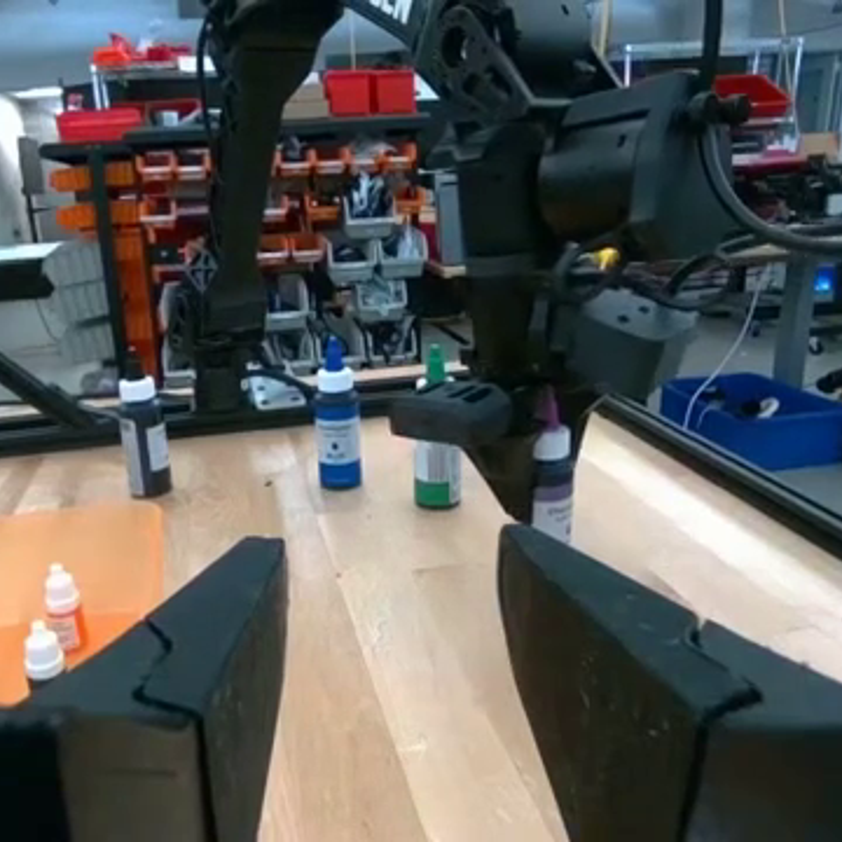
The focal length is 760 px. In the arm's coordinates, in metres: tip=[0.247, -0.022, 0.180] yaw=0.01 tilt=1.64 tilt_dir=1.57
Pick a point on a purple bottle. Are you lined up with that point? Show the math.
Purple bottle: pixel (553, 475)
Going straight down, the gripper lands: below the image
Error right in the image ~ 0.111 m
Error up in the image ~ 0.300 m
Image right, in the arm's axes = (cos(yaw), sin(yaw)) = (cos(0.01), sin(0.01)) = (1.000, 0.010)
Image up, in the arm's axes = (-sin(yaw), cos(yaw)) = (-0.010, 1.000)
Move = error right * image right + error up * image up = 0.111 * (1.000, 0.010) + 0.300 * (-0.010, 1.000) = (0.108, 0.301) m
Goal = tip + move = (0.247, -0.022) + (0.108, 0.301) = (0.355, 0.279) m
Distance to move = sqrt(0.108**2 + 0.301**2) = 0.320 m
Lined up (within 0.02 m)? 0.320 >= 0.02, so no
